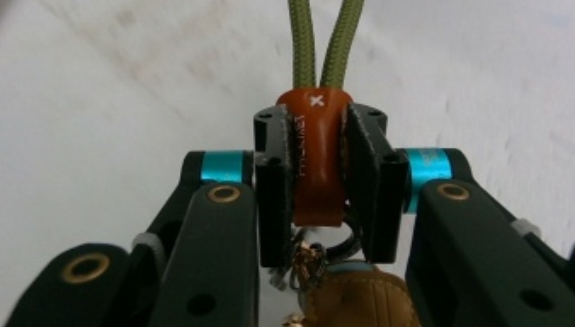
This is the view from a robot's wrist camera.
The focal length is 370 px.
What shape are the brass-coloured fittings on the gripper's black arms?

Round rings

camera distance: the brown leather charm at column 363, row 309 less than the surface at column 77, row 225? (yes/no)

Yes

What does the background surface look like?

A plain whitish surface

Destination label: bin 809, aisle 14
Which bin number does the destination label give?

809

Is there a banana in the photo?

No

